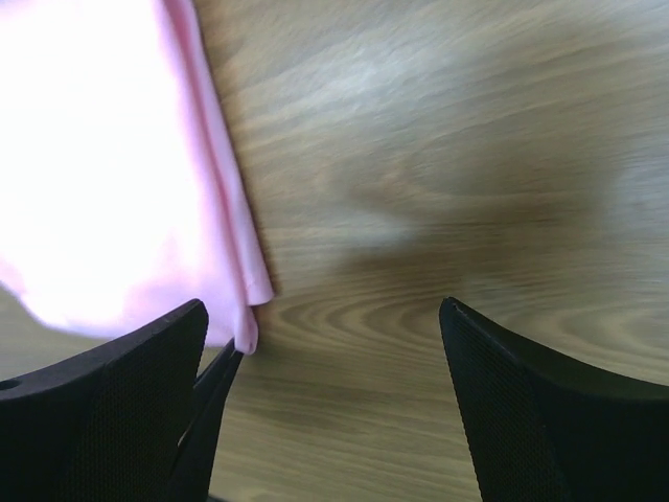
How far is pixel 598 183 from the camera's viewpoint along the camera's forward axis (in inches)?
5.29

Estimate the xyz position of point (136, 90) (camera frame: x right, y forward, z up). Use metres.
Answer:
(-0.092, 0.186, 0.075)

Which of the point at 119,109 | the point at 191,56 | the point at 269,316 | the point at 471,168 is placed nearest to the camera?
the point at 471,168

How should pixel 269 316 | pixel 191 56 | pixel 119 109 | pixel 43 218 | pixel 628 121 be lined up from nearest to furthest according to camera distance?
1. pixel 628 121
2. pixel 191 56
3. pixel 119 109
4. pixel 269 316
5. pixel 43 218

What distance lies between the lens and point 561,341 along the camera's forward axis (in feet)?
0.526

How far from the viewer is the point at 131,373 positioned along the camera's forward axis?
0.095 meters

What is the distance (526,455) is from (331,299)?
13.2 cm

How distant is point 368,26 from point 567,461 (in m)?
0.145

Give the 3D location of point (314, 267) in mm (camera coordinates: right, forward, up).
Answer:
(-12, 204, -7)

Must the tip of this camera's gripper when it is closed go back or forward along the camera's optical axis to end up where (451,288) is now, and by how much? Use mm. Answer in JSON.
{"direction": "forward", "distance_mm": 25}

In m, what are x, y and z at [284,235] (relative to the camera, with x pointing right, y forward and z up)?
(-0.026, 0.204, 0.009)

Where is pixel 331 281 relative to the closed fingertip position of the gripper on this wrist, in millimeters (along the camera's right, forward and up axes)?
(3, 53, 6)

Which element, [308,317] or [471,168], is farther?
[308,317]

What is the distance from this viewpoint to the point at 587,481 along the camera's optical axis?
0.064m

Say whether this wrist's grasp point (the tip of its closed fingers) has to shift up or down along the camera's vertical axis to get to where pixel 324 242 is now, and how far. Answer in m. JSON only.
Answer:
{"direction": "up", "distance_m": 0.025}

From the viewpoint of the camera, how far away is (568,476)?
2.67 inches

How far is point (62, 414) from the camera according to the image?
72mm

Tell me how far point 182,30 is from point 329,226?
10.4 centimetres

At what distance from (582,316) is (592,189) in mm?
49

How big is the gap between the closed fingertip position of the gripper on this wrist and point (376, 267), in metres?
0.047

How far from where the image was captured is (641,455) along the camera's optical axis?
54mm

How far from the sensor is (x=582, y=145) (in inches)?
5.21

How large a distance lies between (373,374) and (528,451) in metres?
0.136

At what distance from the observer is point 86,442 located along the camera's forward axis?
0.079 m

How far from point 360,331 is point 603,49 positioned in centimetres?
14.8

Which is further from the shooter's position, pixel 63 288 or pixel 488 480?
pixel 63 288

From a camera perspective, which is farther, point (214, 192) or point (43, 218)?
point (43, 218)
